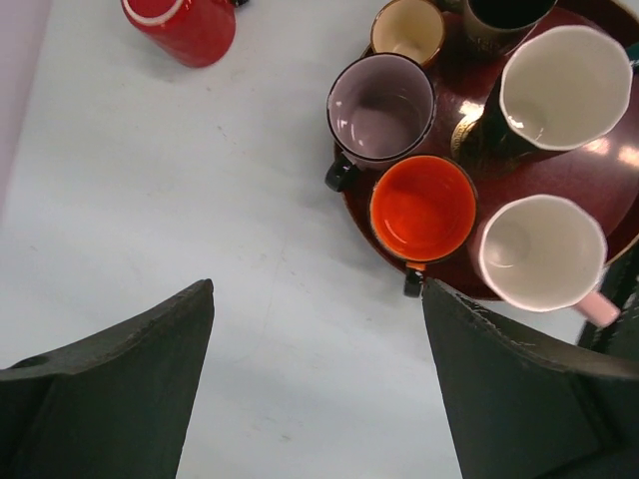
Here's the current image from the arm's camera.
Input: position of the black handle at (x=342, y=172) wrt camera, x right, y down, z forward, units cm?
Output: (1.7, -6.1, 33.9)
Input: Using the camera axes x right, y down, z forward, what are the x, y, z coordinates of the mug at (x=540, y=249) in cm?
Output: (17.9, 0.6, 31.8)
